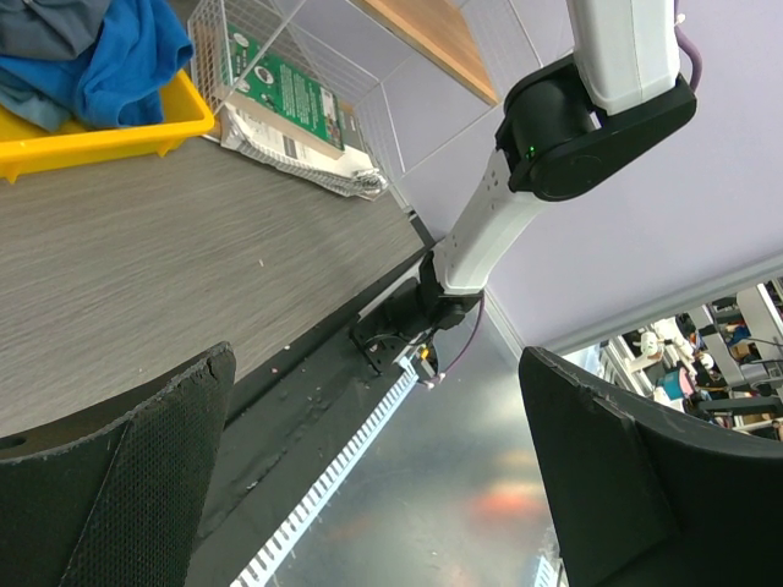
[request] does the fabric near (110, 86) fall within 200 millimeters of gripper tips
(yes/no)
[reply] No
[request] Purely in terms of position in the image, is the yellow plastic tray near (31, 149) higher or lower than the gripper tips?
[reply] Higher
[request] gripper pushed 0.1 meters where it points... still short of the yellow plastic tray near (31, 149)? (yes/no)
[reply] Yes
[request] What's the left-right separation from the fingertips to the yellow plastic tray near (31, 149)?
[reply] Left: 27.2 centimeters
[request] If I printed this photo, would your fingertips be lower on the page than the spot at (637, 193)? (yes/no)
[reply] Yes
